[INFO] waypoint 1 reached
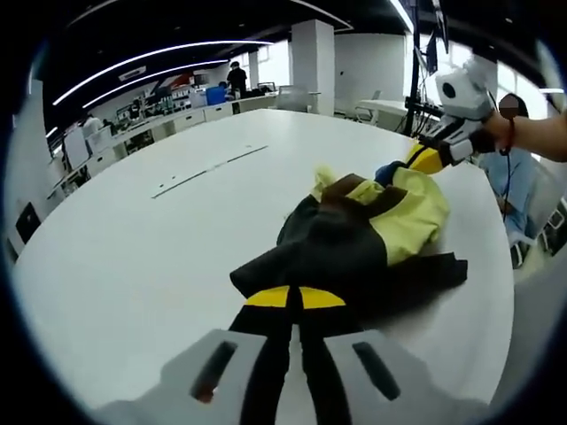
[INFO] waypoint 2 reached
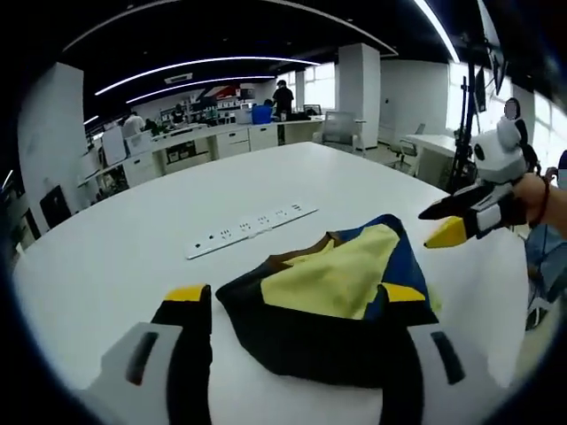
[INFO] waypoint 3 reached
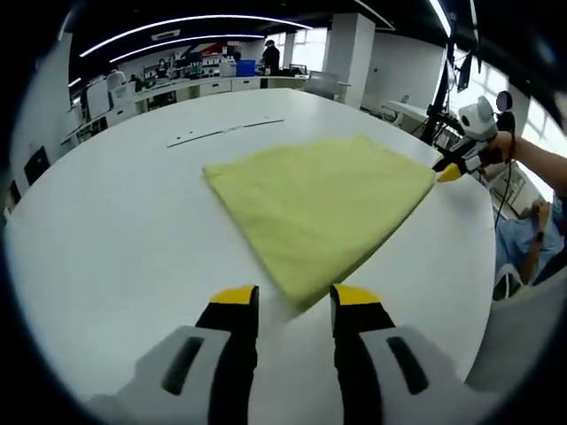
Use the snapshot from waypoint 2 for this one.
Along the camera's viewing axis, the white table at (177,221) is 0.399 metres out.
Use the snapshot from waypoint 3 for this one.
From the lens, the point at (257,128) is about 0.396 metres away.
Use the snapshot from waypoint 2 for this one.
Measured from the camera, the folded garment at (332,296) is 0.177 metres away.
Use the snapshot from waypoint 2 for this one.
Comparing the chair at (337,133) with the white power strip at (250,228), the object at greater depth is the chair.
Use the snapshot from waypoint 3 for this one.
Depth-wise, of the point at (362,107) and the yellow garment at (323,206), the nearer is the yellow garment at (323,206).
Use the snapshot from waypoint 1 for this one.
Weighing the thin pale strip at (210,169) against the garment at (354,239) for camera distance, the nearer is the garment.
